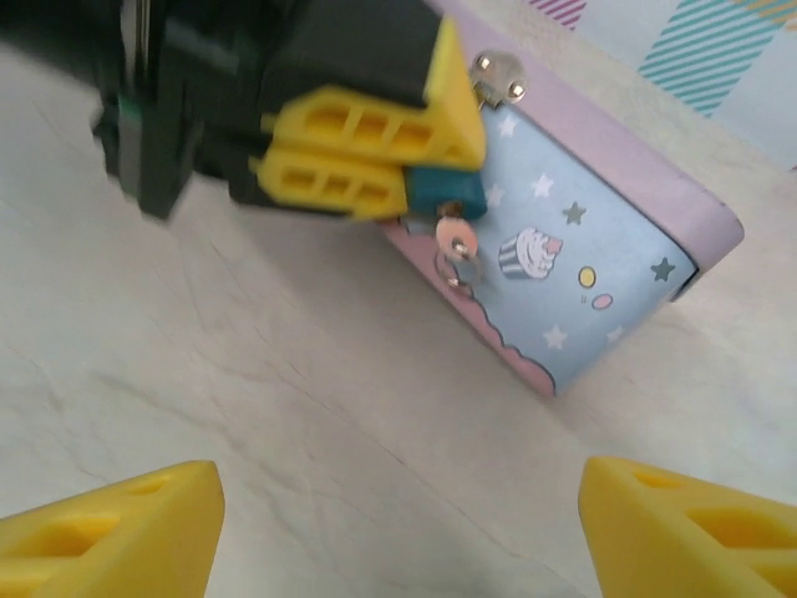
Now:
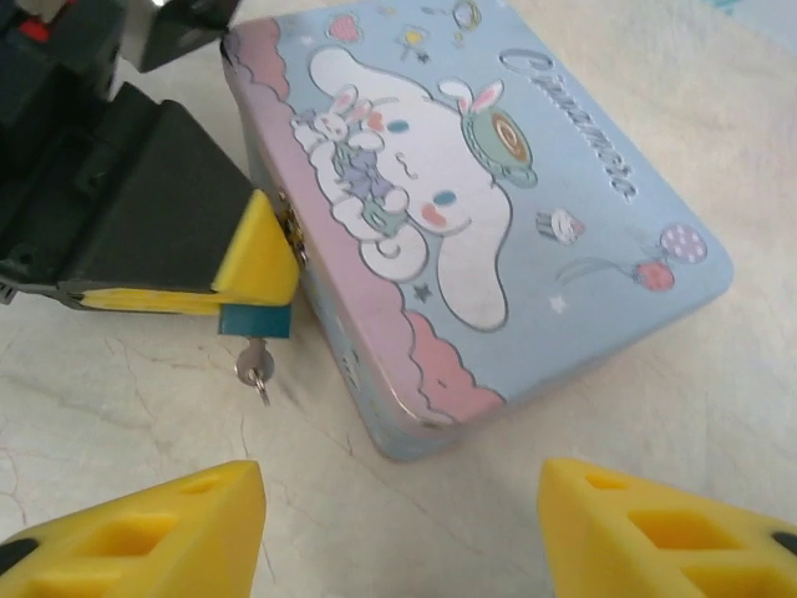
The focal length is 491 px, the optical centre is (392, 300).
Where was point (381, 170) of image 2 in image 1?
hidden
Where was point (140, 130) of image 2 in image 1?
moved
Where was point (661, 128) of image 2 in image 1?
hidden
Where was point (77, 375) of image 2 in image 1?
[166, 381]
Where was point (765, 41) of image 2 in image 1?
[740, 141]
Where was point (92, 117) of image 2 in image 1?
moved
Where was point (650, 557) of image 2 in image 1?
on the gripper
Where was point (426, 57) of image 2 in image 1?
hidden
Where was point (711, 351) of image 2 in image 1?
[709, 394]
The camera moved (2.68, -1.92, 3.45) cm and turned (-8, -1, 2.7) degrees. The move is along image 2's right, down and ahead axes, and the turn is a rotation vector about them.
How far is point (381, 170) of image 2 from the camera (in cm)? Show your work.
In image 1: hidden, so can't triangulate
Depth: about 16.5 cm
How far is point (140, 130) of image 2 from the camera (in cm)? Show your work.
In image 1: it moved, so can't triangulate
Depth: about 13.8 cm
